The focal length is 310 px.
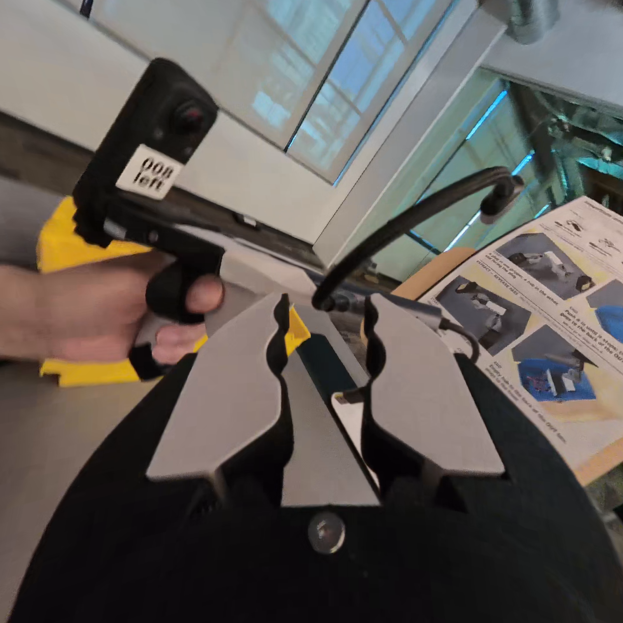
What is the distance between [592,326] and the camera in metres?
0.374

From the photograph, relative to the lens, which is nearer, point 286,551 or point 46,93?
point 286,551

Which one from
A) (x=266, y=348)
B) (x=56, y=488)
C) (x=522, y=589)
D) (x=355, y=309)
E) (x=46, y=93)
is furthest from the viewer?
(x=46, y=93)

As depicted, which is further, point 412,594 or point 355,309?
point 355,309

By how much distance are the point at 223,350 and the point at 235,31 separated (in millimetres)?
3014

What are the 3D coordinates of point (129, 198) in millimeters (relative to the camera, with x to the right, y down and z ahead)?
(-104, -66, 189)

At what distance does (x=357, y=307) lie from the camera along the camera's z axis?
156 millimetres

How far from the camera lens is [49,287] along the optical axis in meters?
0.186

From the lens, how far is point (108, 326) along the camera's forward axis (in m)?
0.198

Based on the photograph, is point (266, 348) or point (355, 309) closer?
point (266, 348)

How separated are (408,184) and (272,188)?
4.929 ft

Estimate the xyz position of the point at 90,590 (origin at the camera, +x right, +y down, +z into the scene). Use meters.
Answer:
(-0.033, 0.042, 0.049)

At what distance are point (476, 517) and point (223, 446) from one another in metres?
0.051

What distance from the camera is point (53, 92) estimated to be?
81.62 inches

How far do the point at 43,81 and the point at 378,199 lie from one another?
9.350ft

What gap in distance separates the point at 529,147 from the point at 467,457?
19.993 feet

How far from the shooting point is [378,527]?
1.96 inches

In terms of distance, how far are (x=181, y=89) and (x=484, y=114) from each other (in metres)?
4.821

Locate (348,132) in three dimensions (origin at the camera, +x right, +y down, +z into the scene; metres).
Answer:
(0.395, -1.826, 3.168)

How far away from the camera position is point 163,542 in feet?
0.166

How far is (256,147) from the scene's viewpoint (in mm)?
2824

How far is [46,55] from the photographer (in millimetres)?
1955

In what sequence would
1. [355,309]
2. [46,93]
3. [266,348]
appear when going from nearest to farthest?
[266,348], [355,309], [46,93]
